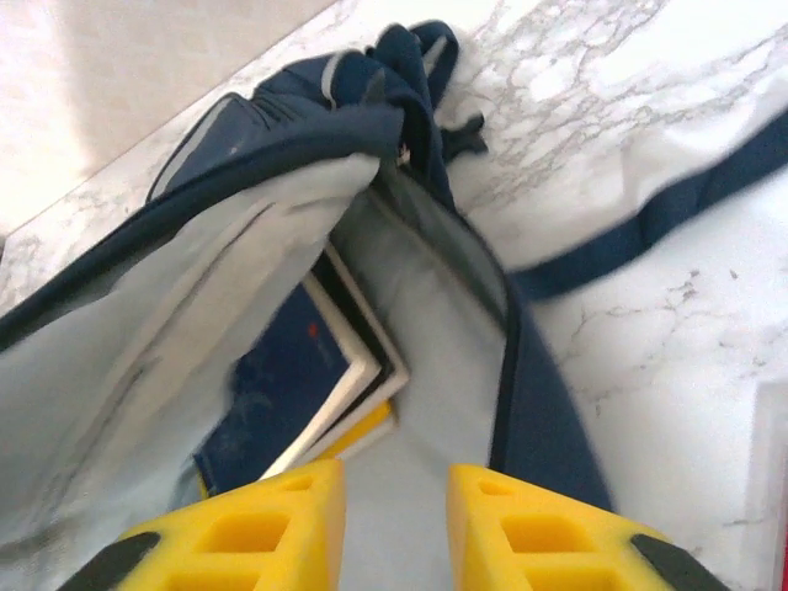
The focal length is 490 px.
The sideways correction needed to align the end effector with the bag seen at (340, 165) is 0.9 in to the left.
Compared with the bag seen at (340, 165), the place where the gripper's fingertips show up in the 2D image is lower.
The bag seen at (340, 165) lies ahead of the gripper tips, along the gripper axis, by 5.0 in.
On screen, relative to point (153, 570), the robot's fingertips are higher.
